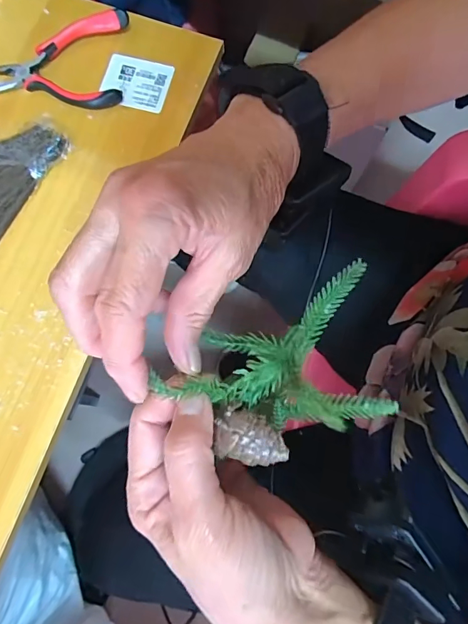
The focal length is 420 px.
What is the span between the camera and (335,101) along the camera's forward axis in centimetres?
19.2

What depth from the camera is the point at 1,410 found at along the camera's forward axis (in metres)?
0.32

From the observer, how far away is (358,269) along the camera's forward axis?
213mm

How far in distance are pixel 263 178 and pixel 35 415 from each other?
0.25 meters

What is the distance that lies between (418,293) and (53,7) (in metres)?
0.42

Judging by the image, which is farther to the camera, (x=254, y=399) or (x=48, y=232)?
(x=48, y=232)

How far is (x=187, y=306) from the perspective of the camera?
18.9 cm

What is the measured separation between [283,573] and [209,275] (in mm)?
131

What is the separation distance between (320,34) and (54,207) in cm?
72.1

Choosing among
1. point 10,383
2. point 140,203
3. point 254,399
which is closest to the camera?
point 140,203

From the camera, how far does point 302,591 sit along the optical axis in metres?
0.19

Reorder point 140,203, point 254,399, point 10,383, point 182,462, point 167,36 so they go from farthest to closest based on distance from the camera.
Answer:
1. point 167,36
2. point 10,383
3. point 254,399
4. point 182,462
5. point 140,203

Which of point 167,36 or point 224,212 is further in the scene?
point 167,36

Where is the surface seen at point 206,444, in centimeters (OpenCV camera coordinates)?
(-1.2, 5.5, 18.1)

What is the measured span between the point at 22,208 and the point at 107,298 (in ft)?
0.77

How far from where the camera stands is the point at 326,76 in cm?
19.3

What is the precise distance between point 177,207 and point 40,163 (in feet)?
0.78

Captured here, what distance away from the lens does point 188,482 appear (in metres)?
0.17

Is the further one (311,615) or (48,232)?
(48,232)

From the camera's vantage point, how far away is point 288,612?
0.18 m

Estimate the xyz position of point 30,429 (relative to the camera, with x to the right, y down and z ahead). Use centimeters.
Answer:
(-14.9, 8.5, 31.4)

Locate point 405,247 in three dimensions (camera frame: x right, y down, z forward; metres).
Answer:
(0.173, -0.066, 0.416)

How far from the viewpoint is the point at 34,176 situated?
33.4cm
